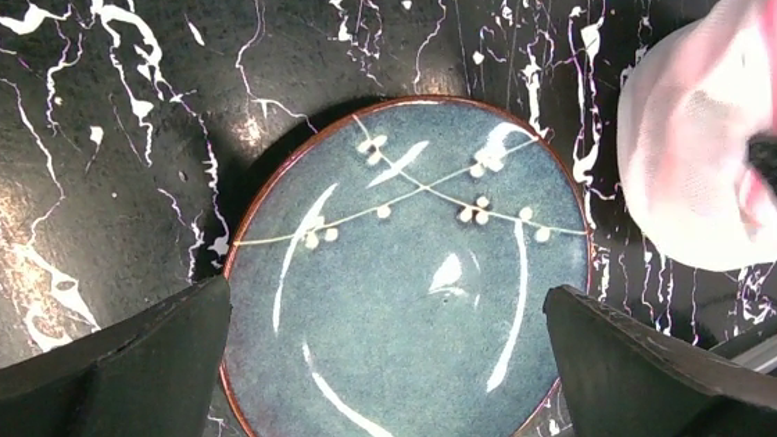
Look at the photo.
What is the forward (approach-axis) distance from the jaw tips to the plate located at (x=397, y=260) (cm)? Use a full sentence.
Answer:
The plate lies ahead of the gripper tips, along the gripper axis, by 9 centimeters.
Along the approach vector, what's the offset from the TCP to the bag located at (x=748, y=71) (cm)? Use a full sentence.
Answer:
The remaining forward travel before the fingers are even with the bag is 15 centimeters.
left or right of the gripper, the bag? Use a full sentence.
Answer:
Relative to my fingers, the bag is on my right.
